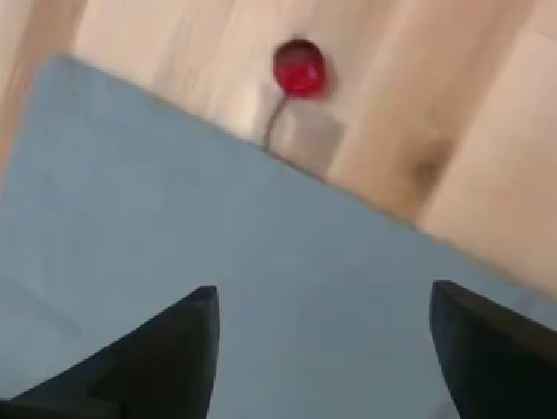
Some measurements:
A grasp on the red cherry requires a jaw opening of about 2.0 centimetres.
